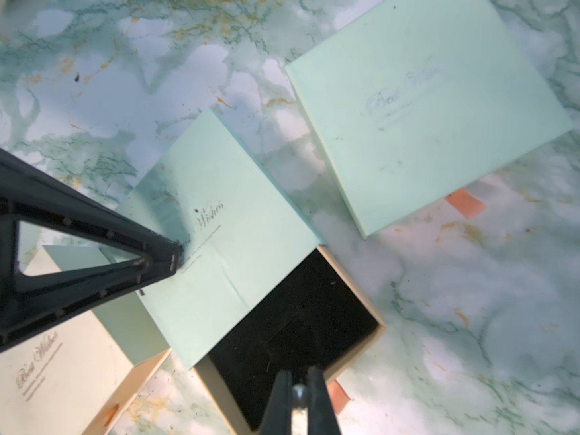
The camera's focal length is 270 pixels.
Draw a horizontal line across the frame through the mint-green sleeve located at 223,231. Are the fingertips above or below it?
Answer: In the frame, the fingertips are below the mint-green sleeve located at 223,231.
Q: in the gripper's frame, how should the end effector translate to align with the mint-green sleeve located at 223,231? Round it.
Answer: Left 3 centimetres, then up 3 centimetres.
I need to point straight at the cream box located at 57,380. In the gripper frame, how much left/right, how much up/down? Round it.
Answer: The gripper should go 13 centimetres to the left and 5 centimetres down.
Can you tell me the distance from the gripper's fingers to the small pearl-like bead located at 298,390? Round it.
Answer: About 1 centimetre.
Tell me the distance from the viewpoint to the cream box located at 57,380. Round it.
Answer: About 15 centimetres.
